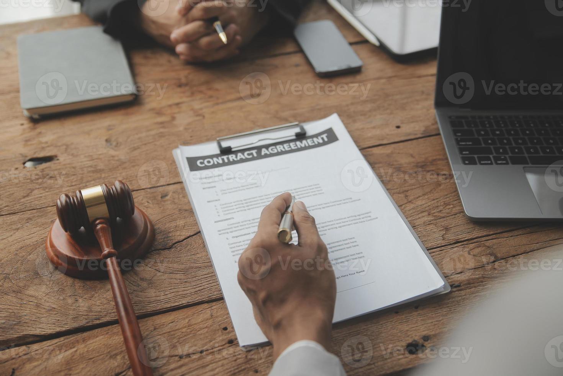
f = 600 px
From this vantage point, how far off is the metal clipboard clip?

75.1 centimeters or so.

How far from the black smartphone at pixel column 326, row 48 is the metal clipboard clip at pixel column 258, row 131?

Just about 22.7 centimeters.

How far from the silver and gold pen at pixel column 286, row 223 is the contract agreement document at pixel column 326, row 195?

Somewhere around 10.8 centimeters.

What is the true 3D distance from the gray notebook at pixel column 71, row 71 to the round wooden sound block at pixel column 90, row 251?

About 32.9 centimeters apart.

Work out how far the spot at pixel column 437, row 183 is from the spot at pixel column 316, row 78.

Around 25.8 centimeters, point to point.

